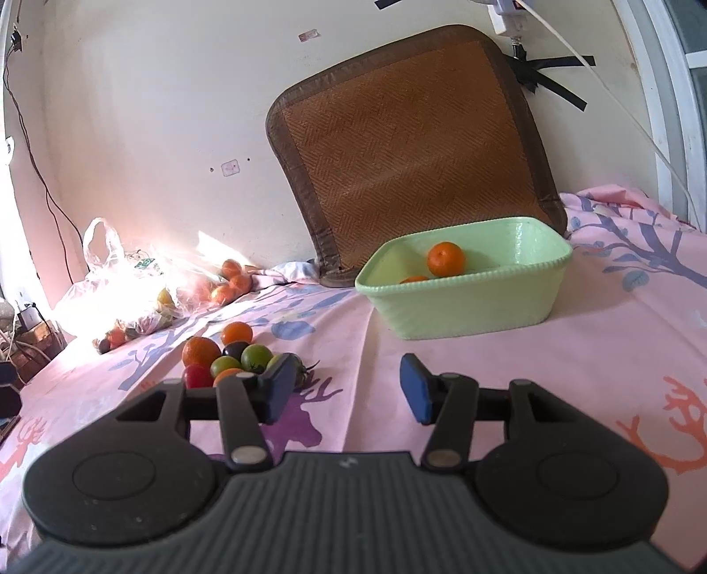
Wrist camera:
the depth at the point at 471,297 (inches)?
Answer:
about 8.5in
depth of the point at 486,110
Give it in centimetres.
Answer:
about 39.2cm
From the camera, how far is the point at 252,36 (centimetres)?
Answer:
about 42.3cm
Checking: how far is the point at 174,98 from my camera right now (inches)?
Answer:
about 19.1in
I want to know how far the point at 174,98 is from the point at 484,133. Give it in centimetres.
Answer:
about 54.2cm
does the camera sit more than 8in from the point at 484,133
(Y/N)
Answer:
Y
